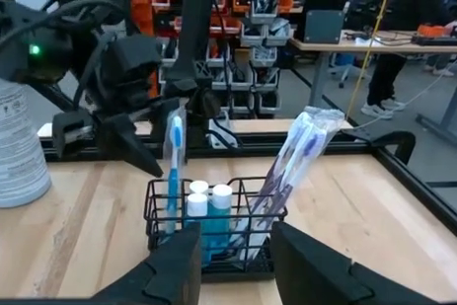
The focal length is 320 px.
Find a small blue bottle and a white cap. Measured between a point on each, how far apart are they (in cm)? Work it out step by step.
Small blue bottle: pixel (221, 190), depth: about 36.1 cm
White cap: pixel (197, 198), depth: about 35.1 cm
Difference in the image plane: about 2.8 cm
Depth difference = 36.1 - 35.1 = 1.0 cm
Total distance = sqrt(difference in the image plane^2 + depth difference^2) = sqrt(2.8^2 + 1.0^2) = 3.0 cm
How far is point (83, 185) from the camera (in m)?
0.544
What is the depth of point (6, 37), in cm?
29.7
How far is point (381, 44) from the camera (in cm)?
198.7
